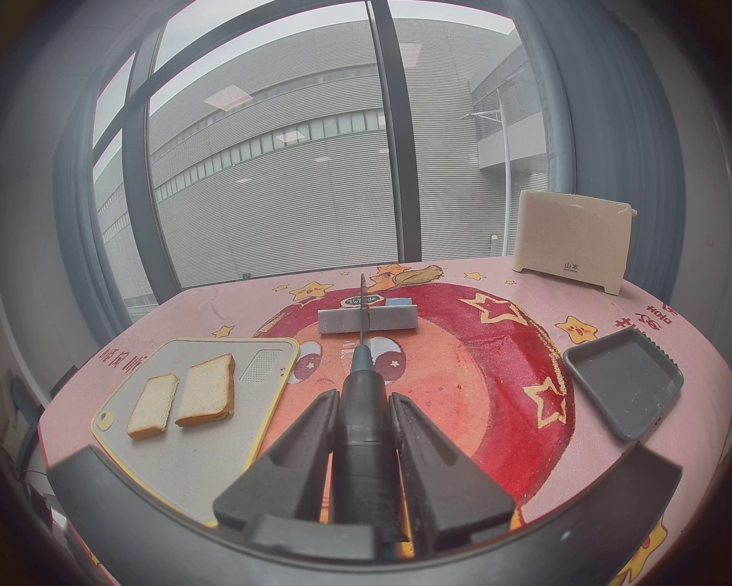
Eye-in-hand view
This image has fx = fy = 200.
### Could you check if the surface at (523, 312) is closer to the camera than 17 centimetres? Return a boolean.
false

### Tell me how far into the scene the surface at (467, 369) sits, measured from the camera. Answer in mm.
approx. 159 millimetres

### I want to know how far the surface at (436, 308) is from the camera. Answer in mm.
approx. 261 millimetres

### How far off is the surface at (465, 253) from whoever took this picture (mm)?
approx. 806 millimetres

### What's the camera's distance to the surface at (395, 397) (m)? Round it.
approx. 0.08 metres

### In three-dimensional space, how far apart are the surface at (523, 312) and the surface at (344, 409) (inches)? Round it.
approx. 10 inches

